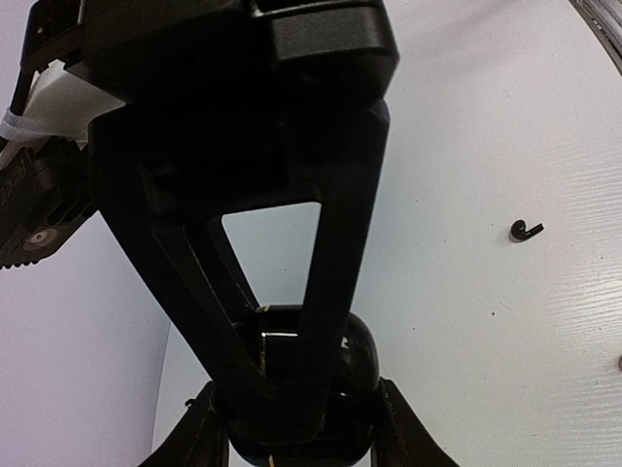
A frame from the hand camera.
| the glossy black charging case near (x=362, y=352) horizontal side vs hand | Right. |
